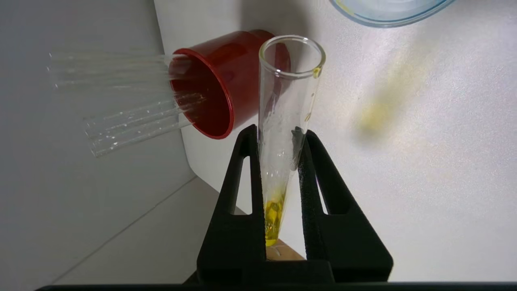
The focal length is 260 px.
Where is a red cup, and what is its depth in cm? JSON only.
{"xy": [221, 76], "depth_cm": 19.2}
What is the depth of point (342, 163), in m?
0.28
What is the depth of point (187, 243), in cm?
70.1
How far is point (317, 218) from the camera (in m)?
0.08
